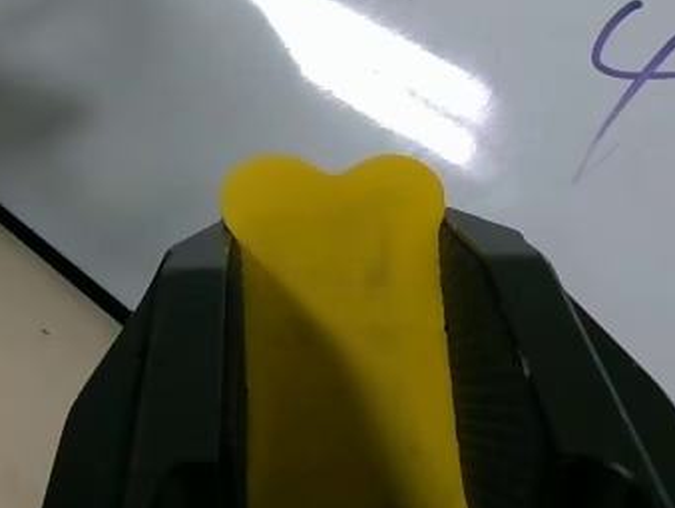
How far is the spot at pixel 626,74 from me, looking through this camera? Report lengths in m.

Estimated at 0.178 m.

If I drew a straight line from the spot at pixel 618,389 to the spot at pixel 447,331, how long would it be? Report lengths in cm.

Straight line: 2.6 cm.

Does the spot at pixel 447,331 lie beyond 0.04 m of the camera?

Yes

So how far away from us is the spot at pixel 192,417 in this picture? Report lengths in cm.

The spot at pixel 192,417 sits about 6.5 cm away.

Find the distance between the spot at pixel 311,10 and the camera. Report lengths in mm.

Close to 201 mm.

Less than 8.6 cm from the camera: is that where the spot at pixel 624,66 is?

No

